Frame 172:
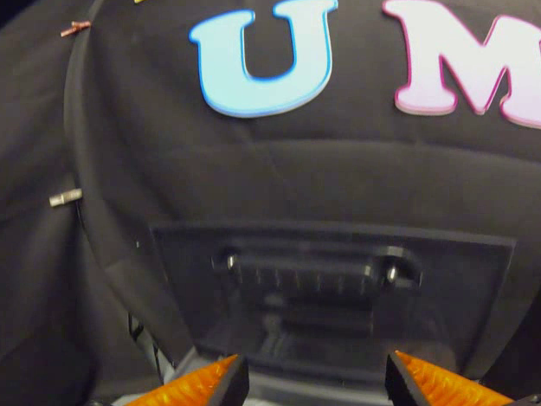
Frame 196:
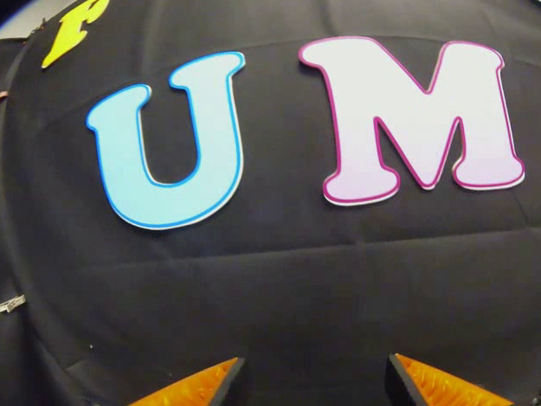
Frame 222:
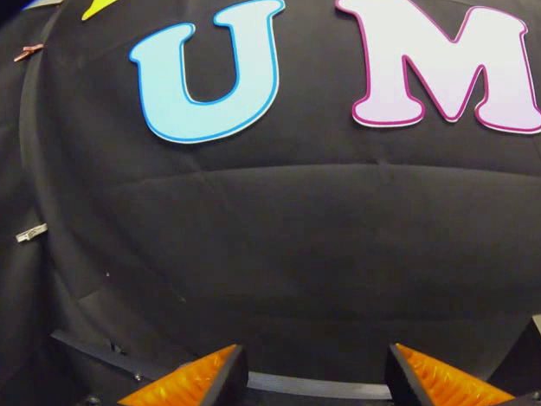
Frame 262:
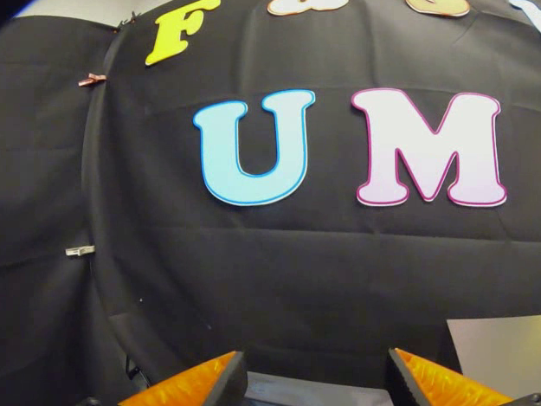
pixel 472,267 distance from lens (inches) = 21.0
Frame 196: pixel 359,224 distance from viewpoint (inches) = 17.2
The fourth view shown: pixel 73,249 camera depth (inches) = 32.4
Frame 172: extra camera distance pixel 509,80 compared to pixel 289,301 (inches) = 4.1
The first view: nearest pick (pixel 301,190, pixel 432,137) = pixel 432,137
